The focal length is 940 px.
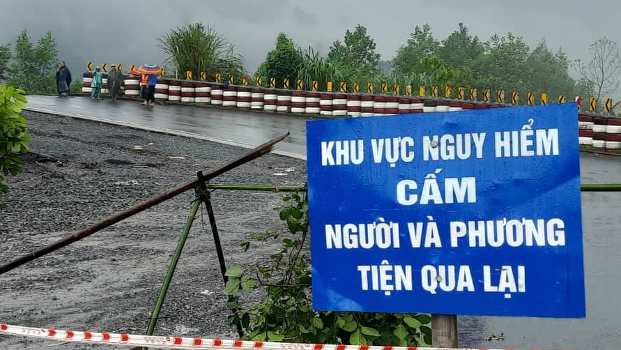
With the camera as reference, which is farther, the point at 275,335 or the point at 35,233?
the point at 35,233

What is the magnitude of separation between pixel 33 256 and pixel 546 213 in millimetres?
3325

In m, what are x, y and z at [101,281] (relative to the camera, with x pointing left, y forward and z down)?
(2.36, 10.47, 1.20)

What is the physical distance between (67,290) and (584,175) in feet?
41.0

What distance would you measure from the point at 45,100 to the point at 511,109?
116 feet

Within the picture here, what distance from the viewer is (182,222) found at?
47.3ft

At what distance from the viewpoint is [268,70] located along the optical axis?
142 ft

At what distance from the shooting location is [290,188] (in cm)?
529

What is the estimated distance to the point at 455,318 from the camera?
3.97 metres

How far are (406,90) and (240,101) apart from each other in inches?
265

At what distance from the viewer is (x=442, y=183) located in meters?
3.82

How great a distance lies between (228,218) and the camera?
14.4m

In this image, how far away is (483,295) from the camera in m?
3.76

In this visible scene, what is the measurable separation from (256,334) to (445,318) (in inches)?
57.5

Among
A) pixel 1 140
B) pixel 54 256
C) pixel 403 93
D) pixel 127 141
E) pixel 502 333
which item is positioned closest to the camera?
pixel 1 140

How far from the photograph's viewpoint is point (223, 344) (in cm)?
437

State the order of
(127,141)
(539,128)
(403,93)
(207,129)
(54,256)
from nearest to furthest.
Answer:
(539,128) < (54,256) < (127,141) < (207,129) < (403,93)

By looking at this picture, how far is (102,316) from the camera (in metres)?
8.80

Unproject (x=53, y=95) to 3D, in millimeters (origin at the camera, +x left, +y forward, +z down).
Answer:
(12021, 43201, -3734)

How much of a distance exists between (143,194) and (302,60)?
26709 millimetres

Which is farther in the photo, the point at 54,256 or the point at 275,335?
the point at 54,256

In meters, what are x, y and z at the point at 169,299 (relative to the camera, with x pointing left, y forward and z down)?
(1.43, 9.41, 1.25)

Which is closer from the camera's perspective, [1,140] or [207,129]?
[1,140]
